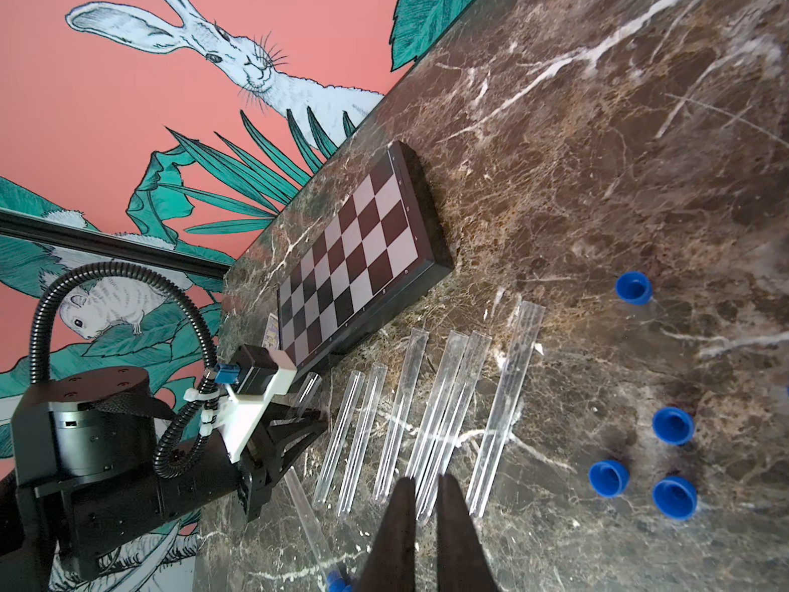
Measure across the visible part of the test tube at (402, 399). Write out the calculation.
Actual span ≈ 15.4 cm
Edge pixels: (378, 501), (420, 329)
Span in the image = √((420 - 378)² + (501 - 329)²) = 177 px
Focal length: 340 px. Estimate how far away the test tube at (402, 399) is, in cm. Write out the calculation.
Distance from the camera = focal length × actual span / span in the image = 340 × 15.4 / 177 = 29.6 cm
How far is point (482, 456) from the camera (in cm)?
24.1
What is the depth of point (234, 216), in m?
0.673
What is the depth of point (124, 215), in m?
0.641
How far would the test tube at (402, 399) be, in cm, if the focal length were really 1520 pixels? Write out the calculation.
Distance from the camera = focal length × actual span / span in the image = 1520 × 15.4 / 177 = 132.2 cm
